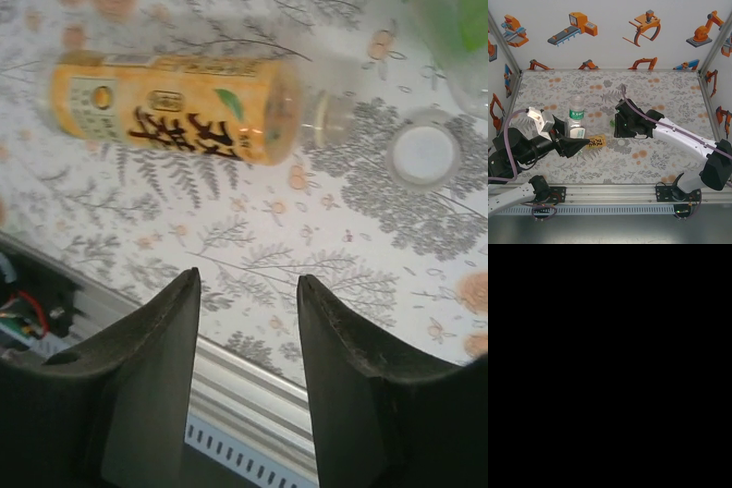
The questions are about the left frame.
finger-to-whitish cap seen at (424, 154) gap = 0.165m
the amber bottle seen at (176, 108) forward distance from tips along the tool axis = 0.130m
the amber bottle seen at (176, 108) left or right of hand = left
